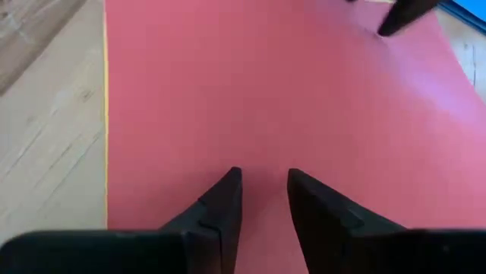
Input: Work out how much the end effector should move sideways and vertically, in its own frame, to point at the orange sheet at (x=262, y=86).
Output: left 0.1 centimeters and up 3.6 centimeters
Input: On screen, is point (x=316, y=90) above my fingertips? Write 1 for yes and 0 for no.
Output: 1
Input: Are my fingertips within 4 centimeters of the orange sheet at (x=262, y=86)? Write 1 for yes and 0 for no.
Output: 0
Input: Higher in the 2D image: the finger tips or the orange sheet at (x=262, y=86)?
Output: the orange sheet at (x=262, y=86)
